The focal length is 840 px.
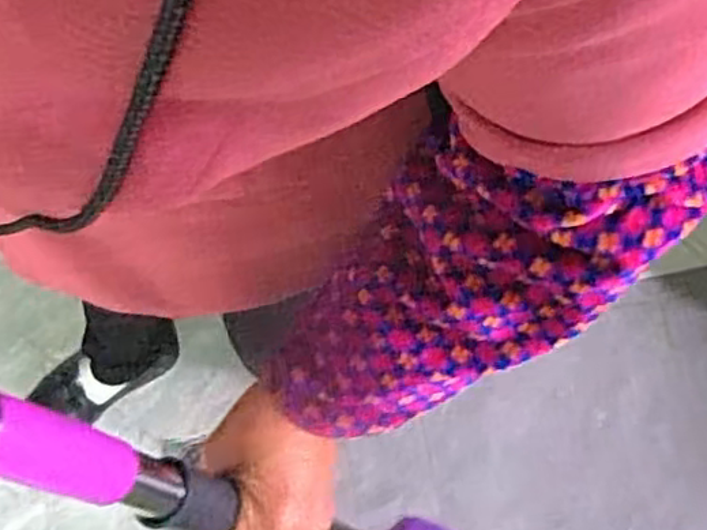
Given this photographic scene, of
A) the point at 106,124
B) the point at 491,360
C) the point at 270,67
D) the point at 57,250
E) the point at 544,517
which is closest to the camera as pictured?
the point at 270,67

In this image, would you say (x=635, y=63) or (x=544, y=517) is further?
(x=544, y=517)

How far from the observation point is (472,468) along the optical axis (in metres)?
1.188

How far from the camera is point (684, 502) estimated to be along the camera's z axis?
1.200m

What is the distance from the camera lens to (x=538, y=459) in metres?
1.194

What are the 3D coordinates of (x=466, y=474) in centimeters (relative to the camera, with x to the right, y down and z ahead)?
(15.8, 28.6, 118.5)

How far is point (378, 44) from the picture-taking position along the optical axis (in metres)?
0.154

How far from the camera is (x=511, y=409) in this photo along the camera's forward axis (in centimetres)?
120.6

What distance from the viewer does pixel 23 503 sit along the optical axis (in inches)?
46.23

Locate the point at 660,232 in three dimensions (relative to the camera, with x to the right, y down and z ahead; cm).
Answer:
(12.3, -1.3, 33.1)

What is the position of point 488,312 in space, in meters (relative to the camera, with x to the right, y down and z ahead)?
(0.062, 0.021, 0.382)

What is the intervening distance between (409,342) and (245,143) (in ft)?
0.711

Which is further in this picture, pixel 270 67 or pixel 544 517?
pixel 544 517

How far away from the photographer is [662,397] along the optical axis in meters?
1.252

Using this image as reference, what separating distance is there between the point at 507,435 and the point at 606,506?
0.542 feet

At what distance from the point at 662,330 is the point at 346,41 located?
48.42 inches

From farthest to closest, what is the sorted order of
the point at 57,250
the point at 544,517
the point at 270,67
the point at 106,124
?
the point at 544,517 > the point at 57,250 > the point at 106,124 > the point at 270,67

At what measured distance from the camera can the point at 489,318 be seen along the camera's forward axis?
1.266 ft

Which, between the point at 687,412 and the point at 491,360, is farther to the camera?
the point at 687,412

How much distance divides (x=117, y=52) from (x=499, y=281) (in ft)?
0.757

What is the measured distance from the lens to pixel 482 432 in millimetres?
1197

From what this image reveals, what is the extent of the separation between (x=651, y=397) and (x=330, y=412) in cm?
93.5
